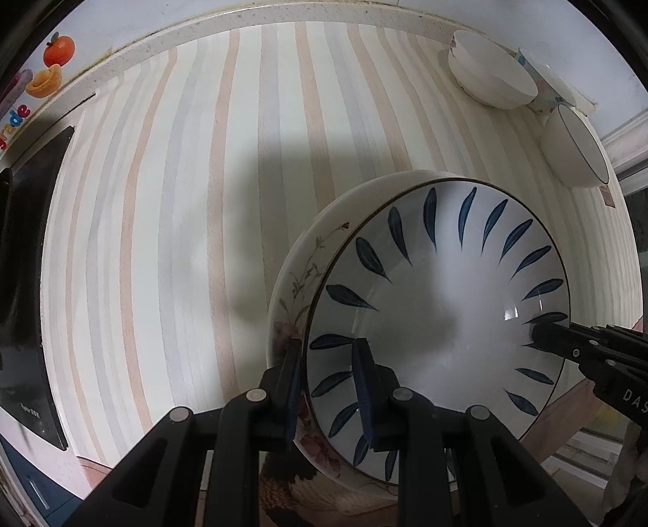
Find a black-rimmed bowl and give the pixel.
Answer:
(575, 149)

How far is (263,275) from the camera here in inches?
6.29

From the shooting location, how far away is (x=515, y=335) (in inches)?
5.18

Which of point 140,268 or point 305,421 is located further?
point 140,268

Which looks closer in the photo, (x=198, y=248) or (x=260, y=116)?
(x=198, y=248)

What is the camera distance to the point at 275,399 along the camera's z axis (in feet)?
0.236

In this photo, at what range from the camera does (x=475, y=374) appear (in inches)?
5.15

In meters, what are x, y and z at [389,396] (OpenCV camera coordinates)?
(0.020, 0.041, 0.070)

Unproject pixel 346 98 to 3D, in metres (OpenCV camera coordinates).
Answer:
(0.019, -0.143, 0.190)

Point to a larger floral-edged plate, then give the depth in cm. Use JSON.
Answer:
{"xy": [299, 283], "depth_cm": 10.9}

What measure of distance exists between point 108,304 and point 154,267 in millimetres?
57

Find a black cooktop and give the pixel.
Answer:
(23, 267)

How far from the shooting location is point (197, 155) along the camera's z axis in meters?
0.172

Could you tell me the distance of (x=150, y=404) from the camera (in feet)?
0.448

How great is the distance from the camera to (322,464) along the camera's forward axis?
96 mm

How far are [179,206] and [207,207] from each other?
0.024 meters

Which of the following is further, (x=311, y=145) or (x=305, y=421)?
(x=311, y=145)

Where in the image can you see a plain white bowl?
[492, 78]

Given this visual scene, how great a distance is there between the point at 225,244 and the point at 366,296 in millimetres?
98

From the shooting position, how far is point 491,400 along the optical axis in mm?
122

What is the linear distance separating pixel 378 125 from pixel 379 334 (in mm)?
162

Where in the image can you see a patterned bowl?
(541, 78)
